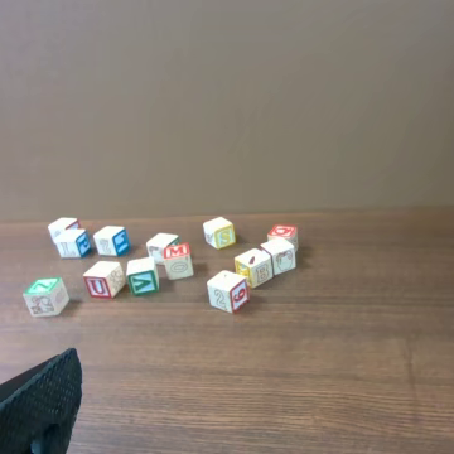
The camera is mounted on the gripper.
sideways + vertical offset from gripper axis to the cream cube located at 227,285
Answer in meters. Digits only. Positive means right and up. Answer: [-0.053, -0.156]
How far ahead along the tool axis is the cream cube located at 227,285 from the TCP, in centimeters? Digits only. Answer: 28.1
